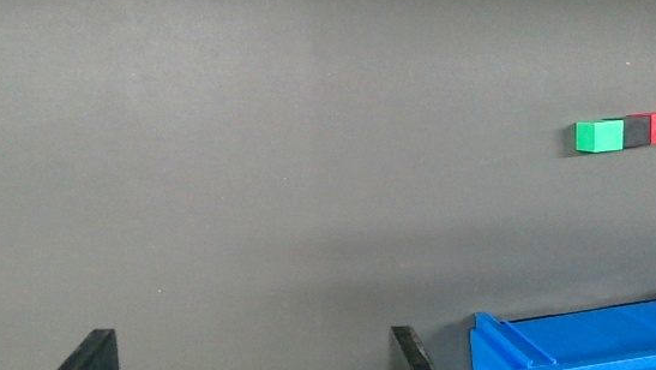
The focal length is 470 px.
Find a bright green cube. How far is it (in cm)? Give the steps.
Position in the image: (605, 135)
Opposite edges: (599, 120), (599, 151)
Size in pixels = 151 − 120 = 31 px
Actual size ≈ 3.8 cm
Depth = focal length × actual size ÷ size in pixels = 470 × 3.8 ÷ 31 = 57.6 cm
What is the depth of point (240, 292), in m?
0.588
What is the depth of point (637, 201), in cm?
59.6
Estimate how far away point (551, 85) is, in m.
0.577
